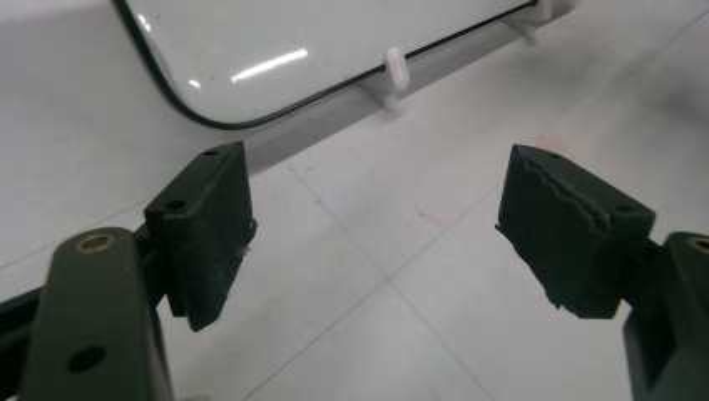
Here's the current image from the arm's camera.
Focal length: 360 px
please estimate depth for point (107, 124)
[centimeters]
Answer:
17.6 cm
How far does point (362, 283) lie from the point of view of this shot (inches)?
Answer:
6.3 in
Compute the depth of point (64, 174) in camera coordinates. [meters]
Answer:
0.158 m
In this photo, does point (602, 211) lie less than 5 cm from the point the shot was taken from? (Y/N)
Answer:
N
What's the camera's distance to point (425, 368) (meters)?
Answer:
0.147 m
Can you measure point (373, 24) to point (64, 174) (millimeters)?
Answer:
163 mm
